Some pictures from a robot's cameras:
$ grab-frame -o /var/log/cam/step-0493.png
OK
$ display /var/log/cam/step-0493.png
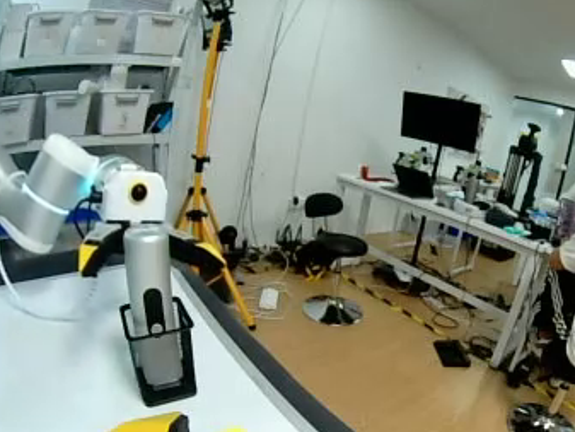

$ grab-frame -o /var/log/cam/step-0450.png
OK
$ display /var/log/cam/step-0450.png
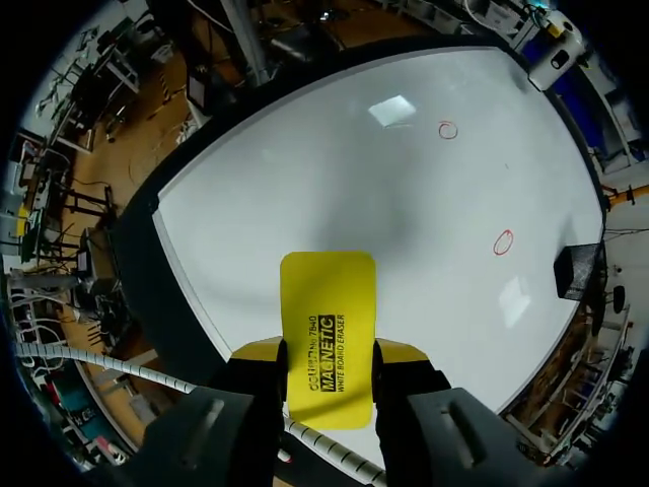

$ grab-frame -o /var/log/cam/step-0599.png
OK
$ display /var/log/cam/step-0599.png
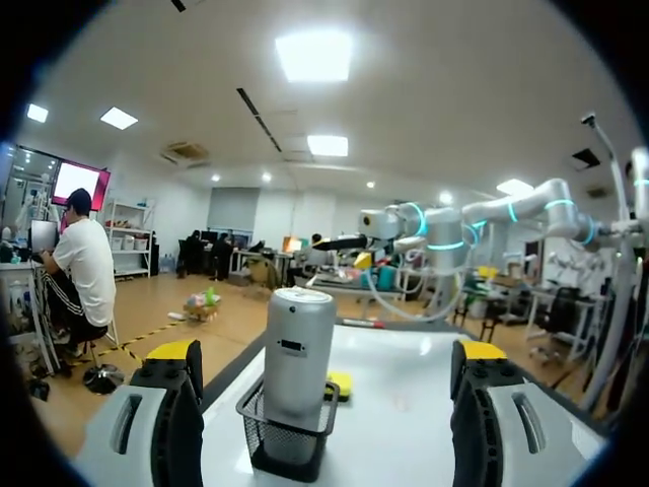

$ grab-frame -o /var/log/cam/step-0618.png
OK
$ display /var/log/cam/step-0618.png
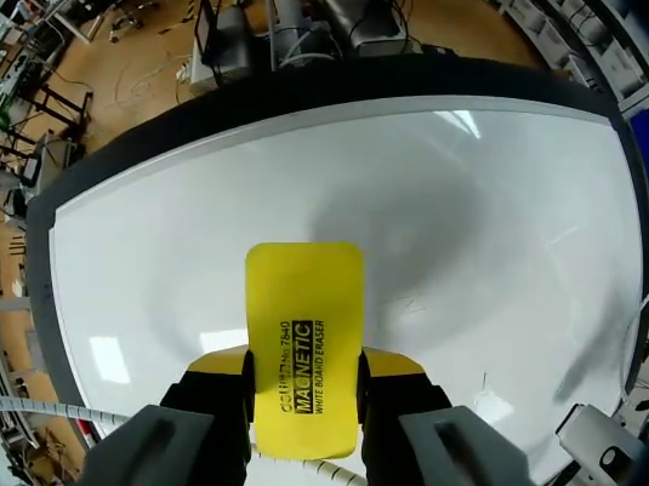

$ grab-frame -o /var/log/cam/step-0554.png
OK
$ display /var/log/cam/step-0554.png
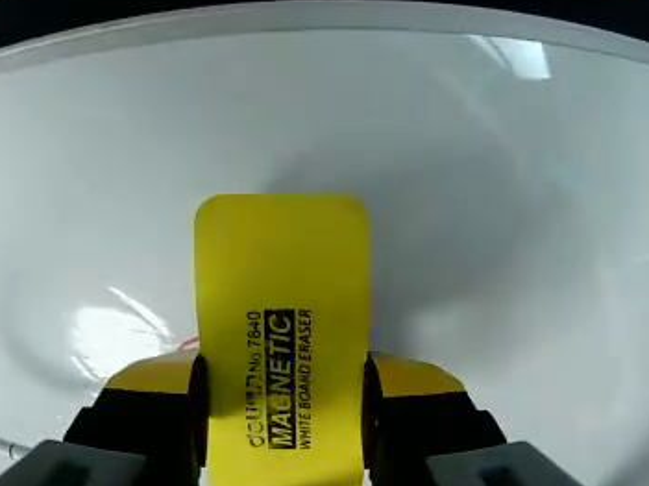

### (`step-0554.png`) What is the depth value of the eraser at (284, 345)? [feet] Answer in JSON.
{"answer_ft": 0.3}

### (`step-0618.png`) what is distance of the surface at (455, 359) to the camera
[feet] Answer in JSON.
{"answer_ft": 0.5}

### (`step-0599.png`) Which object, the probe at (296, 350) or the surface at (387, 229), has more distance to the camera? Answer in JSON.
{"answer": "surface at (387, 229)"}

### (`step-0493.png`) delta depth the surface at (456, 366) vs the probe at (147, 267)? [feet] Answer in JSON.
{"answer_ft": 4.2}

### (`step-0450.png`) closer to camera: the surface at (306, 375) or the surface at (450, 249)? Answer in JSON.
{"answer": "surface at (306, 375)"}

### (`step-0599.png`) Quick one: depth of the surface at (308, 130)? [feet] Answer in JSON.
{"answer_ft": 8.8}

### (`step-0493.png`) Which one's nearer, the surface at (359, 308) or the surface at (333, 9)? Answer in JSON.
{"answer": "surface at (359, 308)"}

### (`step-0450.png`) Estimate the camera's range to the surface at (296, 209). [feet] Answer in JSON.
{"answer_ft": 0.7}

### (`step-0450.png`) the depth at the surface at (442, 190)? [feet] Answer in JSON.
{"answer_ft": 0.7}

